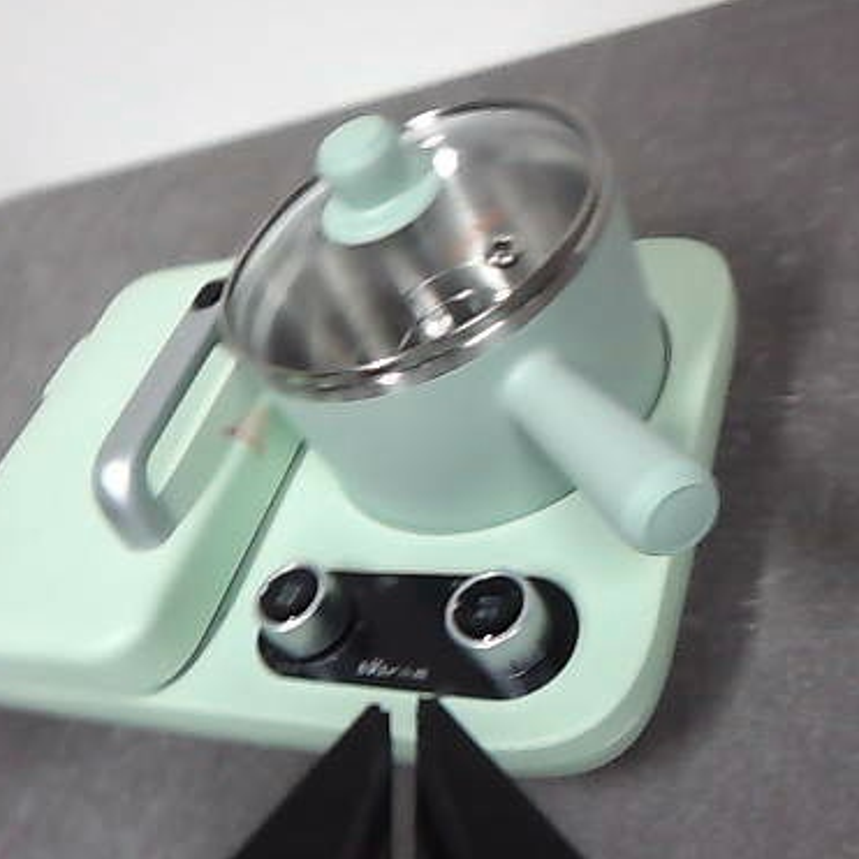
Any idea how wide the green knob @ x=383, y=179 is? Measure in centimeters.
around 3.7 centimeters
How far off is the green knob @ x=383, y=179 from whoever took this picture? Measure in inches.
around 14.4 inches
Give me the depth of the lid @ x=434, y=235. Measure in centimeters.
around 37.4 centimeters
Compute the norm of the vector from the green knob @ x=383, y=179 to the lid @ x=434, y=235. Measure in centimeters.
around 2.6 centimeters
